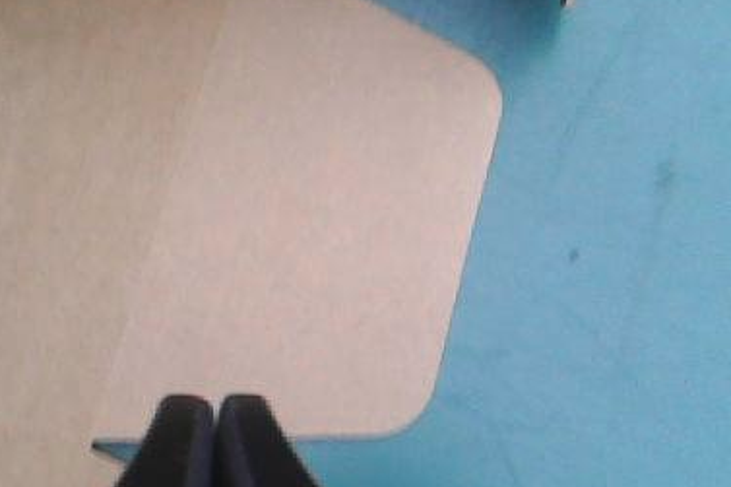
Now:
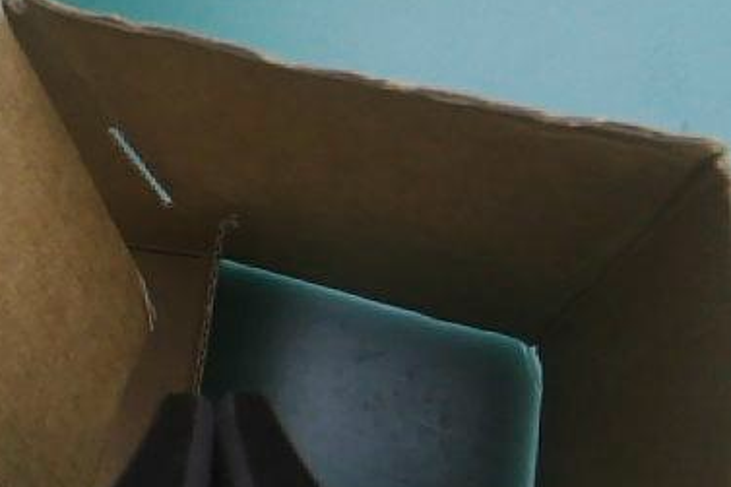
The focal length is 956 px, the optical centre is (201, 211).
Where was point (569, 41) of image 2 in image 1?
out of view
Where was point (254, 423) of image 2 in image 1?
on the gripper
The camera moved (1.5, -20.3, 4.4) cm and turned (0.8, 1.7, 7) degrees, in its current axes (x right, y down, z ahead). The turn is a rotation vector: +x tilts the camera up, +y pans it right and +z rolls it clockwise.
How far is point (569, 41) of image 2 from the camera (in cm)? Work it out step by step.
In image 1: out of view, so can't triangulate
Estimated depth ≈ 32.3 cm
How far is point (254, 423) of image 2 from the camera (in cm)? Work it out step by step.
In image 1: it moves with the camera, so can't triangulate
Estimated depth ≈ 10.9 cm
